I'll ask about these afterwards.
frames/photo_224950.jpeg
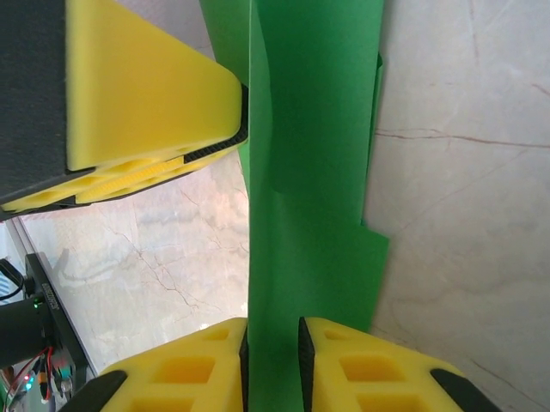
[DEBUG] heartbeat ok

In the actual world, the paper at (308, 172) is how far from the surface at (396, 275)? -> Close to 1.4 in.
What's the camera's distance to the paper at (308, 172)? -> Depth: 3.8 in.
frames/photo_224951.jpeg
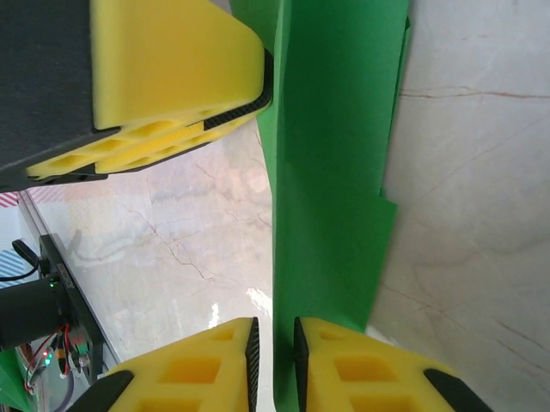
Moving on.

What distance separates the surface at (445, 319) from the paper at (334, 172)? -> Around 1.9 in, point to point.
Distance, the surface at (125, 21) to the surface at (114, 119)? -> roughly 0.7 in
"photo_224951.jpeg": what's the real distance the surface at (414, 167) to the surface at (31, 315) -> Around 15.5 in.
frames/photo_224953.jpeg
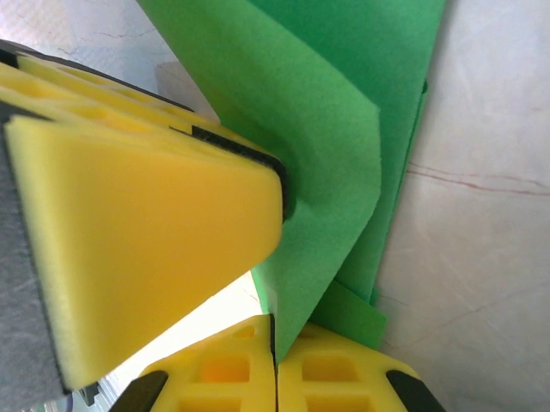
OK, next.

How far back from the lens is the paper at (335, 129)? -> It's roughly 2.3 in from the lens.
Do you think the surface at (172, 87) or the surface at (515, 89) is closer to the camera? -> the surface at (515, 89)
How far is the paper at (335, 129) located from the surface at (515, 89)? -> Close to 1.0 in.
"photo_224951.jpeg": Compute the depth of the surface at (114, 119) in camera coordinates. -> It's 2.5 in away.
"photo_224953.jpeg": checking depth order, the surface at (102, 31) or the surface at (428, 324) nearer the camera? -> The surface at (428, 324) is closest.
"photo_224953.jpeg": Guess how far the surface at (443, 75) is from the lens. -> Estimated at 2.0 in.
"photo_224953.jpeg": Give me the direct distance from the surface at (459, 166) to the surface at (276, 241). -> I'd say 1.3 in.
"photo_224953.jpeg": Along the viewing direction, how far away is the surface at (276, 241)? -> 2.4 in, roughly.
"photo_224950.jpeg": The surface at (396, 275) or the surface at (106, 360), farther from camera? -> The surface at (106, 360) is further.
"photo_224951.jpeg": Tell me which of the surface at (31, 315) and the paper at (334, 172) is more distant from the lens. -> It would be the surface at (31, 315).
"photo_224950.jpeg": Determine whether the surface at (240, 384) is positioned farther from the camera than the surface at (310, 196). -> no
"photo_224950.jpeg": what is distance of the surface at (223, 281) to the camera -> The depth is 5.5 in.
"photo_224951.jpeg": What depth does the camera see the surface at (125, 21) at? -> 2.4 in.
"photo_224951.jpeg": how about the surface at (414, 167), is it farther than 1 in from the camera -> yes
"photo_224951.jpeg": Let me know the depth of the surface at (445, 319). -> Around 3.3 in.
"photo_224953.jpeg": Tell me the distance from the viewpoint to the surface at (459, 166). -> Around 2.1 in.
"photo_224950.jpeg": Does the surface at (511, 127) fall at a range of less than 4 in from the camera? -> yes
